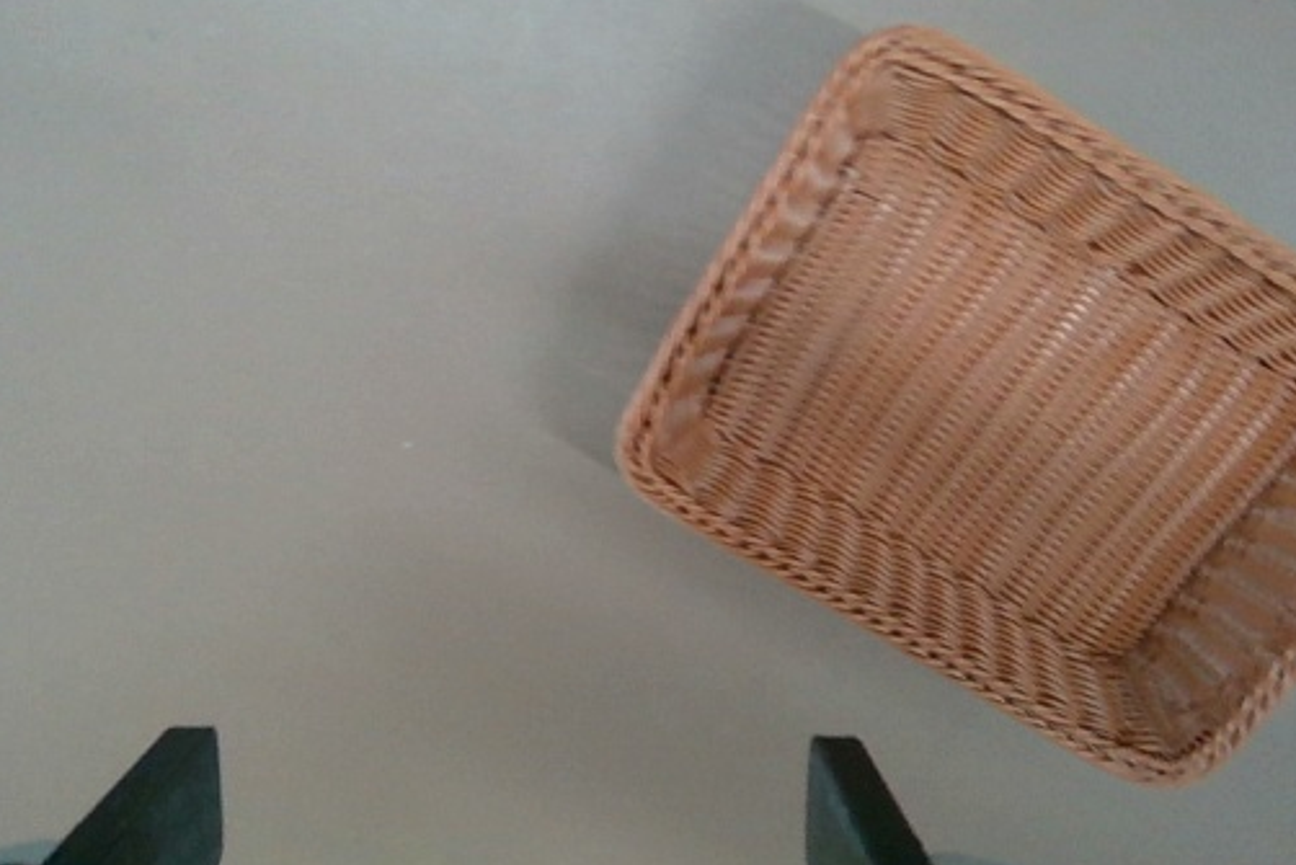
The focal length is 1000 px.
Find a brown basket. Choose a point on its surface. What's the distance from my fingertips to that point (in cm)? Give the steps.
Where the fingertips would meet: at (515, 789), depth ≈ 16.4 cm
Brown basket: at (752, 269), depth ≈ 46.3 cm
Forward = object depth - fingertip depth = 46.3 - 16.4 = 29.9 cm
Right of the fingertips ≈ 9.1 cm
Down from the fingertips ≈ -12.8 cm
Straight-line distance = √(forward² + right² + down²) = √(29.9² + 9.1² + (-12.8)²) = 33.8 cm
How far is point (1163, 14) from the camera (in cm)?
47.0
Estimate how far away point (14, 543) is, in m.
0.592
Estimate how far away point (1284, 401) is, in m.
0.499
